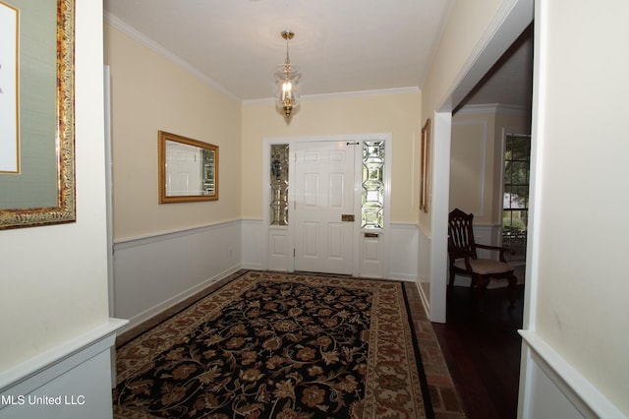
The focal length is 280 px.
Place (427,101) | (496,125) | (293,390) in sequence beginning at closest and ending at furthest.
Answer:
(293,390), (427,101), (496,125)

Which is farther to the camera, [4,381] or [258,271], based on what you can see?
[258,271]

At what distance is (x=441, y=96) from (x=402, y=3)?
0.86m

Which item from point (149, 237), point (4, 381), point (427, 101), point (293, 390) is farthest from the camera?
point (427, 101)

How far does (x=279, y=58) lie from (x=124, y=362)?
3.31 meters

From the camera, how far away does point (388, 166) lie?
429cm

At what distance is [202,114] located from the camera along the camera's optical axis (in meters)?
3.81

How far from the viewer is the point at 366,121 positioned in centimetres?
436

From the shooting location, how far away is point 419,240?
4.02 metres

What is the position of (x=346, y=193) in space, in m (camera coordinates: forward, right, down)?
(4.49, 0.51, -0.26)

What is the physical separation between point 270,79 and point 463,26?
2562 mm

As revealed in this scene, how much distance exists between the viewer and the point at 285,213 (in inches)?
189

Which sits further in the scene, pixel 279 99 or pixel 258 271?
pixel 258 271

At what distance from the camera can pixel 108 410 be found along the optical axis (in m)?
1.09

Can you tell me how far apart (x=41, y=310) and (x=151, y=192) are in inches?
94.3

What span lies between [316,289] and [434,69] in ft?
9.87

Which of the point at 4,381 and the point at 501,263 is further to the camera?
the point at 501,263

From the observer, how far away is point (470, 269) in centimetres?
344

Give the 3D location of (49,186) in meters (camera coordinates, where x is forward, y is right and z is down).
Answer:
(0.88, -0.82, -0.07)

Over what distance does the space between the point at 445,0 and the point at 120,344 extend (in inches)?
156

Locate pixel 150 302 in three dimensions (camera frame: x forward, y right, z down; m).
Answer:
(3.00, -1.74, 0.99)

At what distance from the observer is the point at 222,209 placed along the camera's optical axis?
4.33 metres

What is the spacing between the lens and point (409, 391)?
1.90 meters
